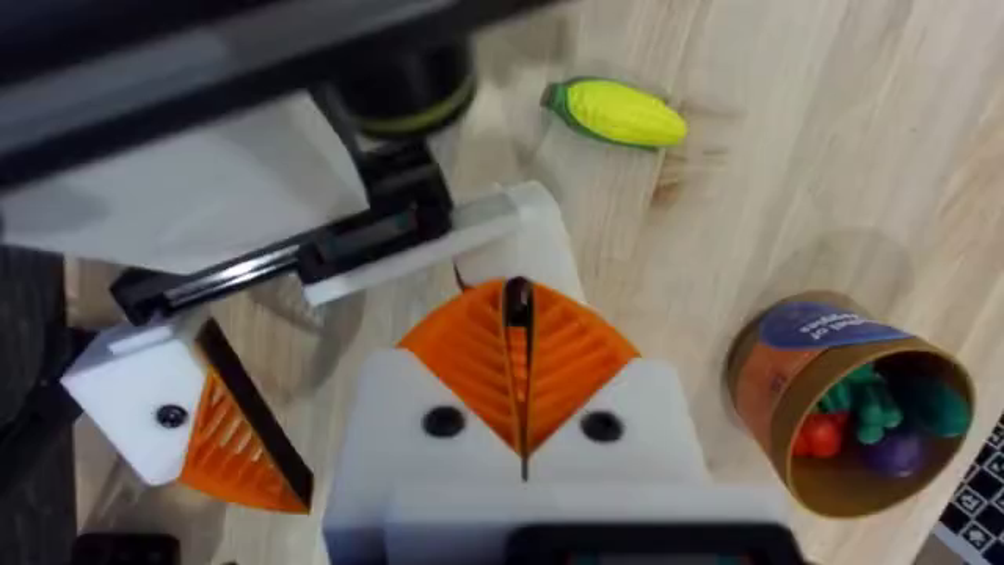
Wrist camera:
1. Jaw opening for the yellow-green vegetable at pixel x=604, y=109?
approx. 34 mm
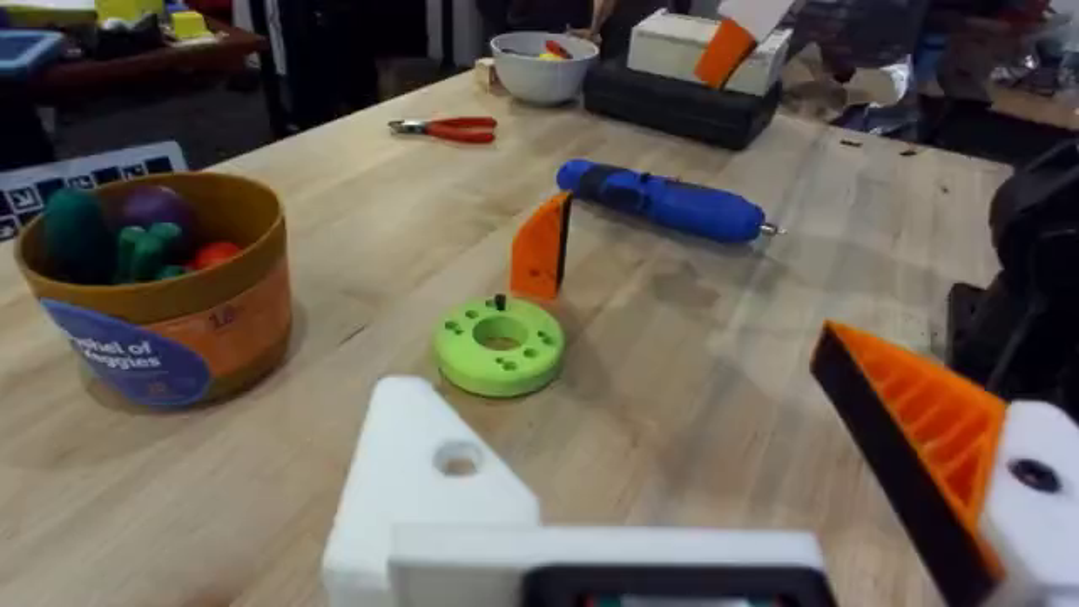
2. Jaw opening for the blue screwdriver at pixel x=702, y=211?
approx. 44 mm
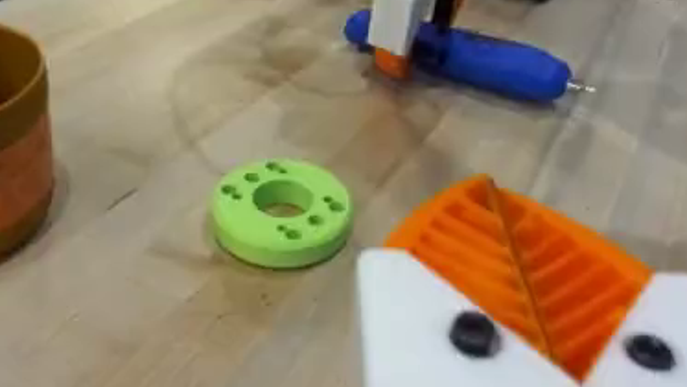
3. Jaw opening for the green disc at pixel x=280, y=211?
approx. 84 mm
